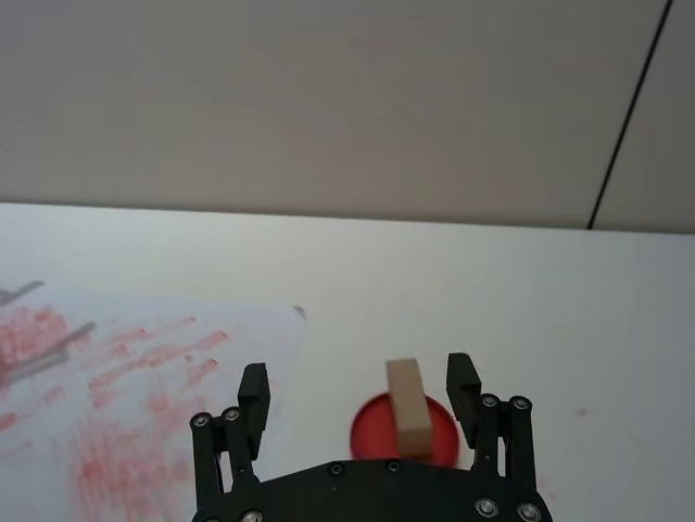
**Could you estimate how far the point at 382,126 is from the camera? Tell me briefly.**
40.8 centimeters or so.

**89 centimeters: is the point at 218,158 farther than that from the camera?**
nope

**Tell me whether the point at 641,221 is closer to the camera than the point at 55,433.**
nope

